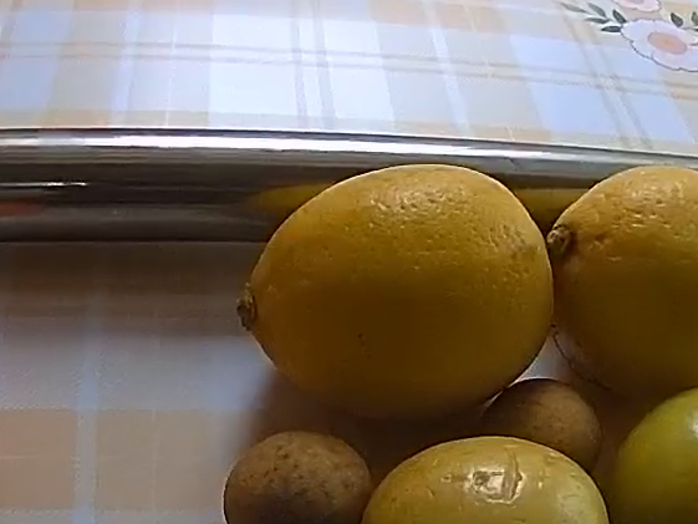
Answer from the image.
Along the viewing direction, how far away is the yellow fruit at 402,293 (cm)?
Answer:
About 17.9cm.
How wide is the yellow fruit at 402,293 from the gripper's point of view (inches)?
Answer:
About 2.5in.
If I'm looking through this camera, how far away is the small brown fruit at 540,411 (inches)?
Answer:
About 7.6in.
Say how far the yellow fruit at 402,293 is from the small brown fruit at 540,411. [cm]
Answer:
About 3.9cm.
